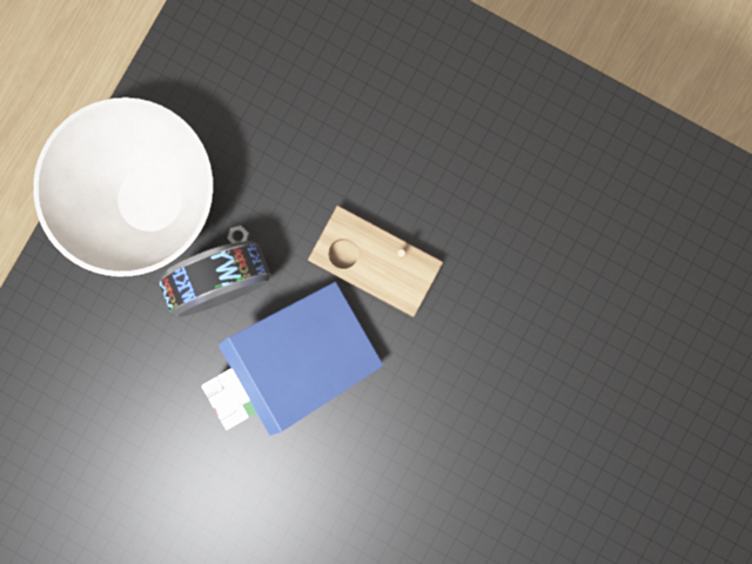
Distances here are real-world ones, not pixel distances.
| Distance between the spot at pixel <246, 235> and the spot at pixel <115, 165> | 127 mm |
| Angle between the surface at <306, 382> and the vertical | 57° |
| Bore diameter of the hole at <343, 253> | 26 mm |
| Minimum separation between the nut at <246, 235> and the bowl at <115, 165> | 33 mm |
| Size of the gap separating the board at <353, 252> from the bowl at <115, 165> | 92 mm |
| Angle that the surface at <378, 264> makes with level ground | 0° |
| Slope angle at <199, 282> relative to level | 5° |
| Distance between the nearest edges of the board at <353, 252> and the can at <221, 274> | 35 mm |
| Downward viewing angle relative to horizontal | 88° |
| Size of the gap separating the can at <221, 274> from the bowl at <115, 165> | 5 mm |
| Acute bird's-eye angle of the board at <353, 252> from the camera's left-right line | 28° |
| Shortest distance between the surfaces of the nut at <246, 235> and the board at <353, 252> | 58 mm |
